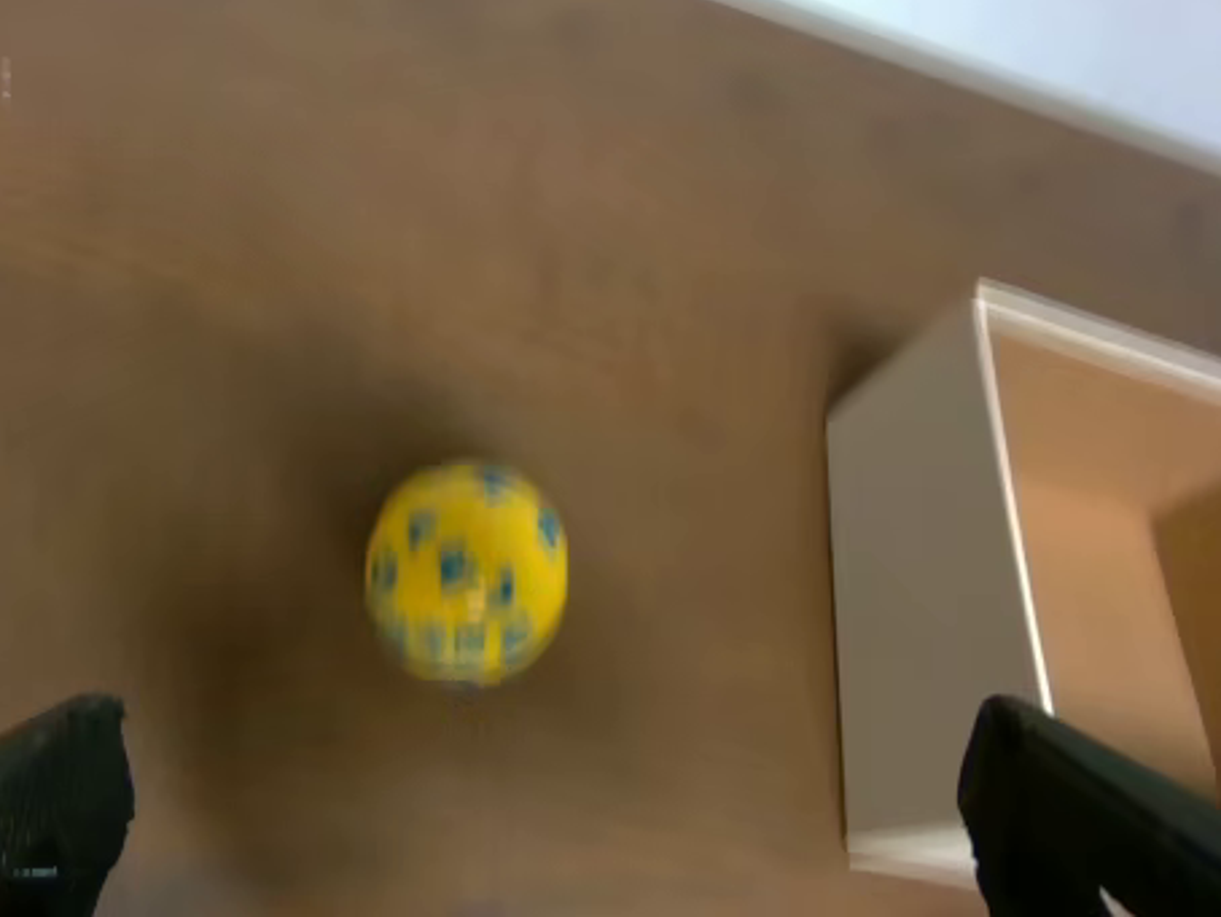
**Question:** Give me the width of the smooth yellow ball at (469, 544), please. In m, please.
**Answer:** 0.060 m

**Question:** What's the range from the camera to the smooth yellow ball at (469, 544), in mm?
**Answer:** Roughly 256 mm.

